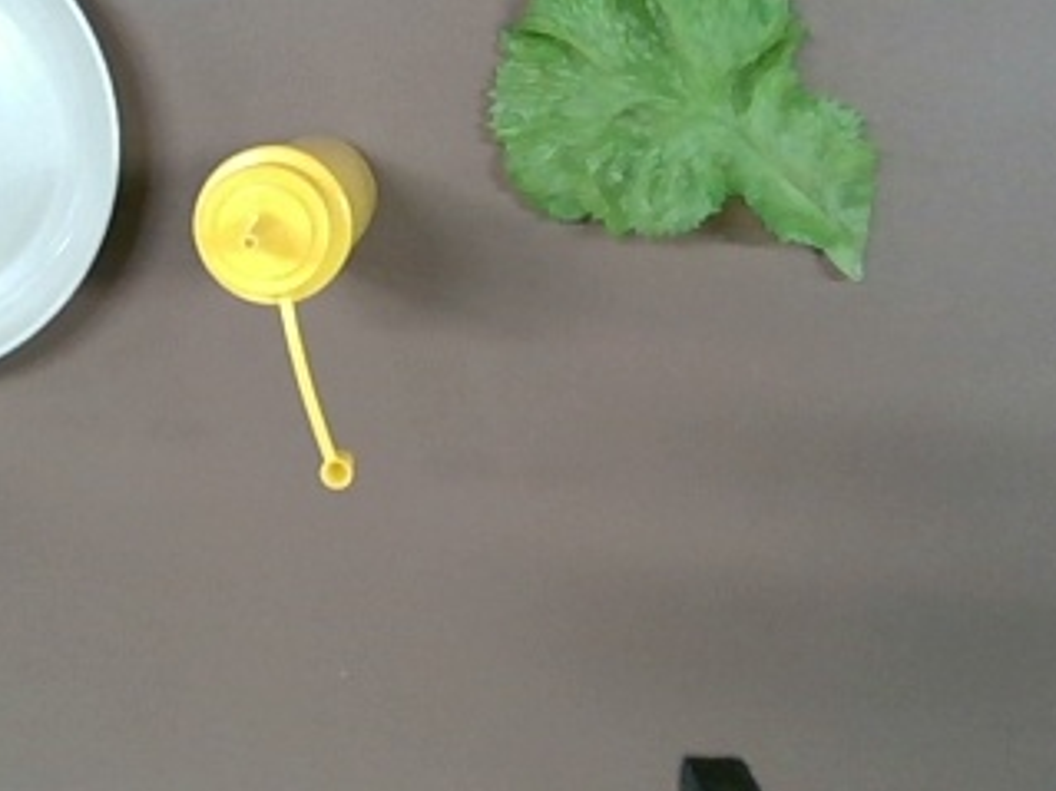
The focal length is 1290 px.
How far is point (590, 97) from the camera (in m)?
0.500
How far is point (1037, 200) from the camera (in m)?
0.505
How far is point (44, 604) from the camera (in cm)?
56.0
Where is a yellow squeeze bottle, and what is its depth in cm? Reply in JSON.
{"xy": [283, 213], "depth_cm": 37.1}
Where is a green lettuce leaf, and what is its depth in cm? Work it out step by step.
Position in the image: (650, 100)
Opposite edges: (501, 62), (863, 128)
Apparent size = √((863 − 501)² + (128 − 62)²) = 368 px
True size ≈ 14.3 cm
Distance from the camera = focal length × true size ÷ apparent size = 1290 × 14.3 ÷ 368 = 50.1 cm
